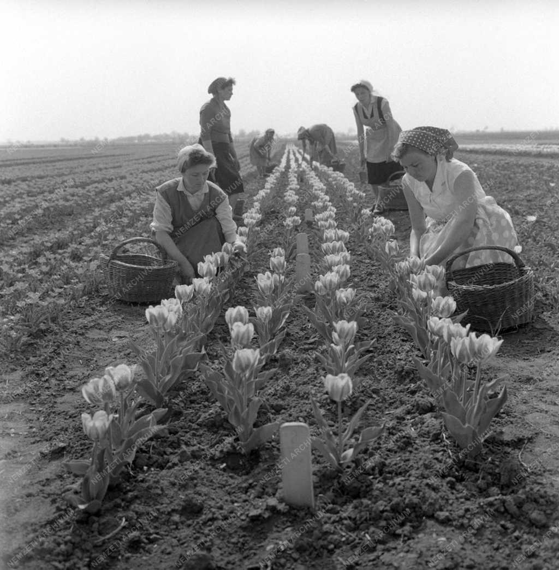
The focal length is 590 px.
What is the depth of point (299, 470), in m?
2.197
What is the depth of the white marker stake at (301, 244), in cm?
572.7
